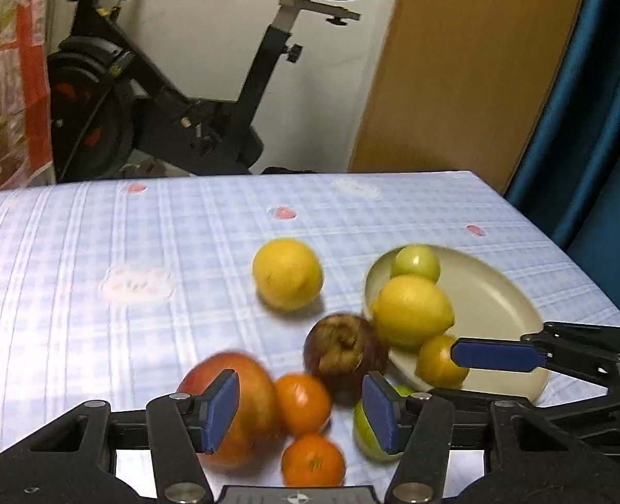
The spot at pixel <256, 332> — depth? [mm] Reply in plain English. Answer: The spot at pixel <256, 332> is at a depth of 298 mm.
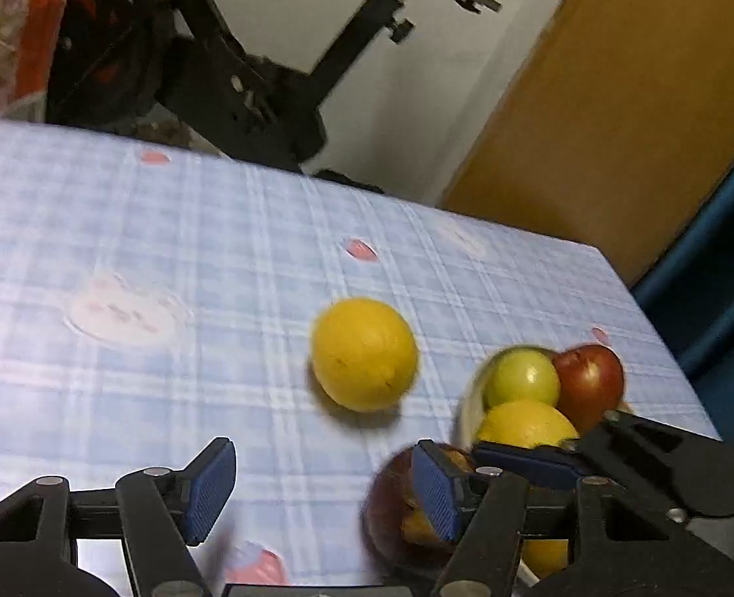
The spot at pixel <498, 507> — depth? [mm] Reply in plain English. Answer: The spot at pixel <498, 507> is at a depth of 86 mm.
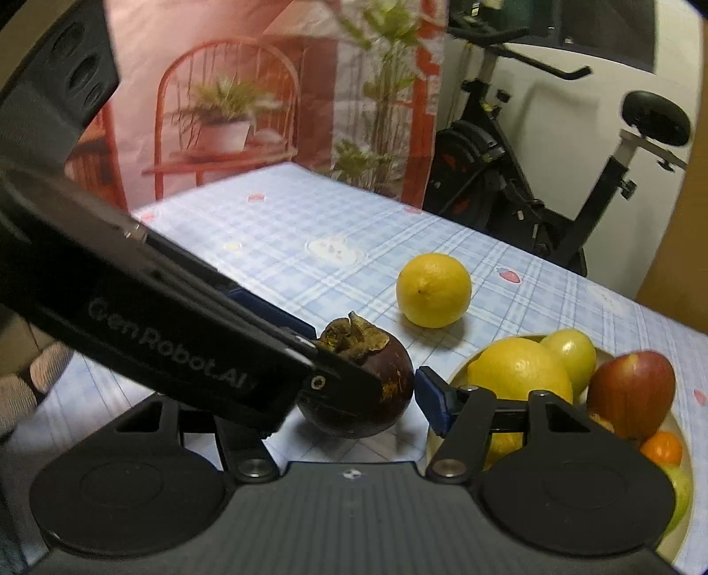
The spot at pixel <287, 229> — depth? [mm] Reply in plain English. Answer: The spot at pixel <287, 229> is at a depth of 370 mm.
